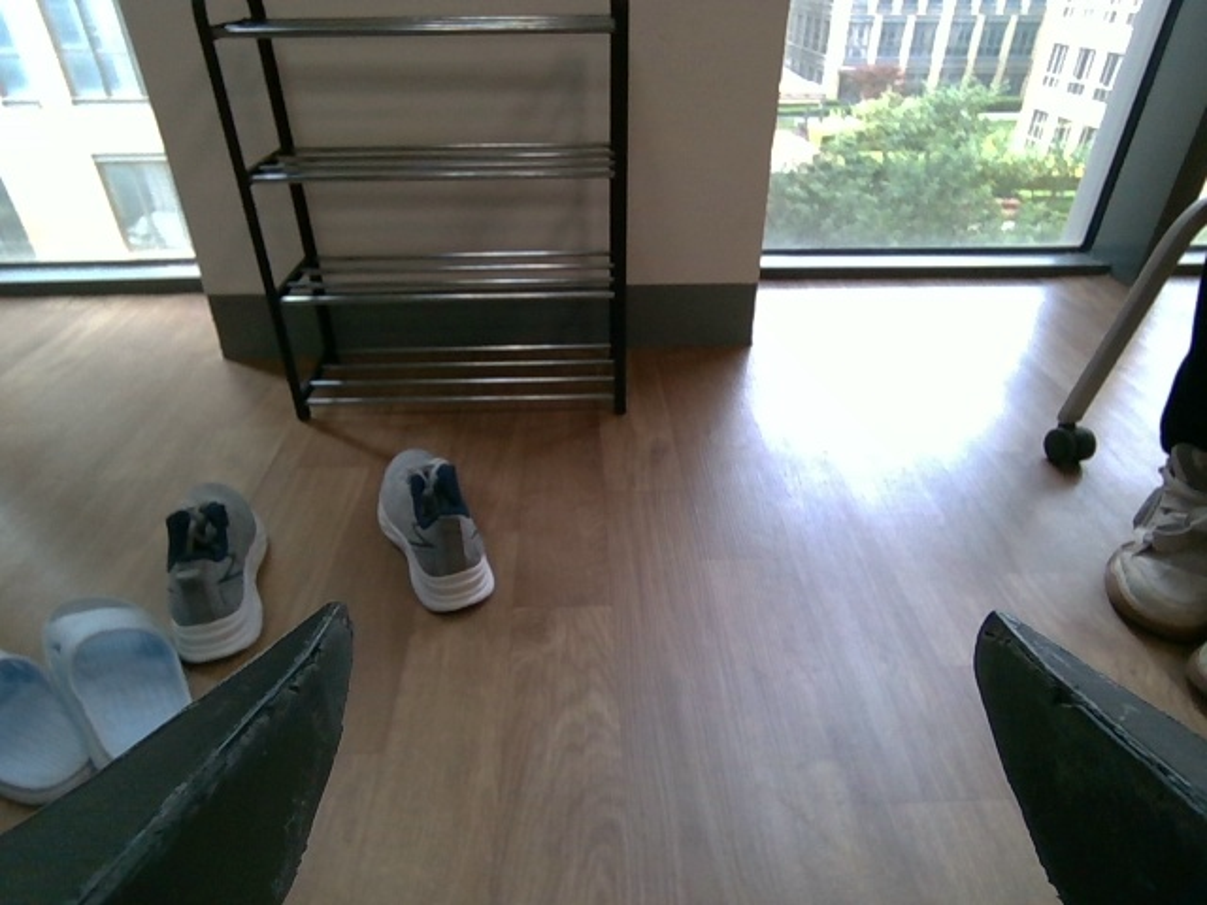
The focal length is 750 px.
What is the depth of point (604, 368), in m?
1.243
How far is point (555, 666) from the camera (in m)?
0.742
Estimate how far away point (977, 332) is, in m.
1.408
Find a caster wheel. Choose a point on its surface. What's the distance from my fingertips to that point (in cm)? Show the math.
Where the fingertips would meet: pixel (662, 630), depth ≈ 10.0 cm
Caster wheel: pixel (1070, 447), depth ≈ 102.2 cm
Ahead = object depth - fingertip depth = 102.2 - 10.0 = 92.2 cm
Right of the fingertips ≈ 63.2 cm
Down from the fingertips ≈ -4.2 cm
Distance = √(ahead² + right² + down²) = √(92.2² + 63.2² + (-4.2)²) = 111.9 cm
